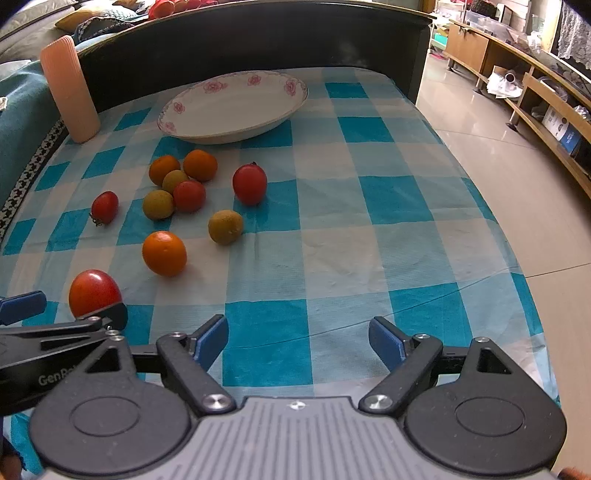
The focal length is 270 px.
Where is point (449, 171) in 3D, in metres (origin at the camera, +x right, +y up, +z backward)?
(0.161, 0.091, -0.246)

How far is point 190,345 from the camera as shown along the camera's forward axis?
0.092 metres

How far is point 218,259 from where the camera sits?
203 mm

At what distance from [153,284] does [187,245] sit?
0.137 ft

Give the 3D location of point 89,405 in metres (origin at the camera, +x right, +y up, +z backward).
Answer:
(-0.048, -0.034, -0.043)

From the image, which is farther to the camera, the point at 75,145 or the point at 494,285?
the point at 75,145

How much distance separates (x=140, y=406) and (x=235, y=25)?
46.6 cm

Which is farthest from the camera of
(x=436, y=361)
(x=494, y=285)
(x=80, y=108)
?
(x=80, y=108)

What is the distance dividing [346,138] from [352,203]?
0.327 ft

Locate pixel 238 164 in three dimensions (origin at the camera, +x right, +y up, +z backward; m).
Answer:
(-0.057, 0.094, -0.262)

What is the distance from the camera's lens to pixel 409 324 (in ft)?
0.553

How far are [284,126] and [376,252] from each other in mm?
192

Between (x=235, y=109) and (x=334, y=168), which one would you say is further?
(x=235, y=109)

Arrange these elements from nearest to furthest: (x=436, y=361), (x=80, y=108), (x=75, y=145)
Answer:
(x=436, y=361), (x=80, y=108), (x=75, y=145)

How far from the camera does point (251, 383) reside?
154mm

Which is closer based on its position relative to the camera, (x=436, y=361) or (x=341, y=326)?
(x=436, y=361)

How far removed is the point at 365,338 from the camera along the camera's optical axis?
166mm

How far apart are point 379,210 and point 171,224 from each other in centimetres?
17.9

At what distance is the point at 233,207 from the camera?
230mm

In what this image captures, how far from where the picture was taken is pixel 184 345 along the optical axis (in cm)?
9.1

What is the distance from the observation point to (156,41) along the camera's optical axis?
0.295 m

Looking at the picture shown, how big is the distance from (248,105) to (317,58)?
0.558 ft

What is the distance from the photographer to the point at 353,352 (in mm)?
162
